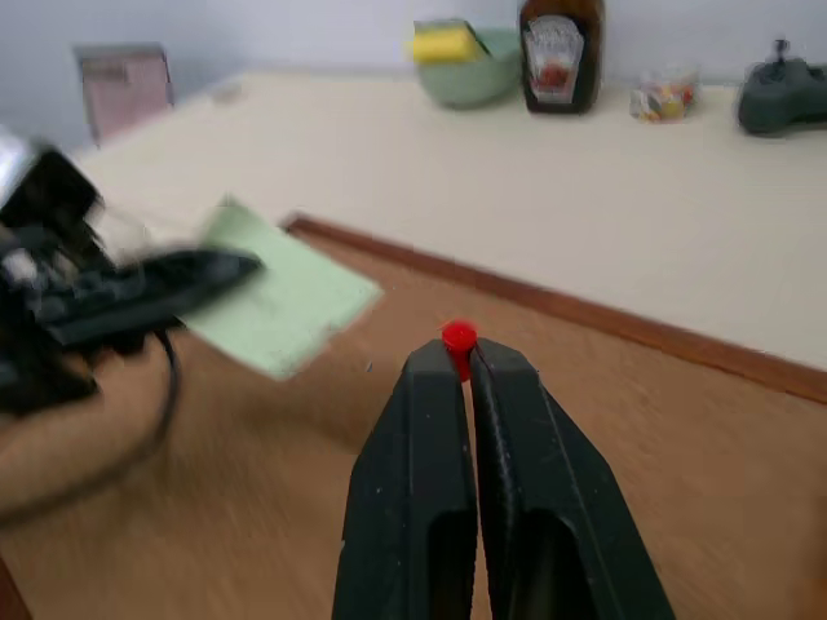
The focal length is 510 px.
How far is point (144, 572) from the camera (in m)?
0.22
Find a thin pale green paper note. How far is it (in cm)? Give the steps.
Location: (274, 323)
Opposite edges: (236, 359), (304, 245)
Size in the image = √((304 − 236)² + (359 − 245)²) = 133 px
Physical size ≈ 5.4 cm
Depth = focal length × physical size / size in the image = 510 × 5.4 / 133 = 20.7 cm
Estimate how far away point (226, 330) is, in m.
0.20
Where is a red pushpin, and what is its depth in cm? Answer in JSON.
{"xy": [458, 335], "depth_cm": 10.2}
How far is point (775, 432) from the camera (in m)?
0.21
